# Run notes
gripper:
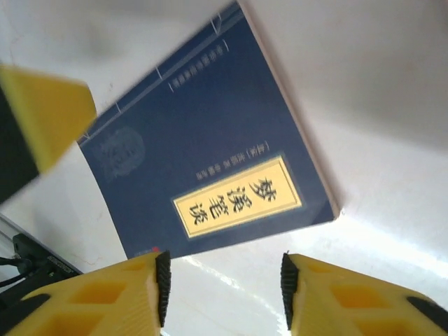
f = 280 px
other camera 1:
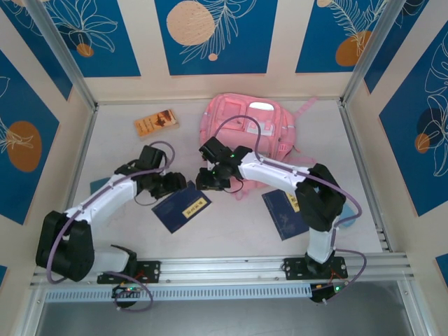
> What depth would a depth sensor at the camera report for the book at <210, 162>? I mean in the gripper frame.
18.7 cm or so.
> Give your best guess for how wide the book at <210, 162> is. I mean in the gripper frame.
Somewhere near 13.4 cm.
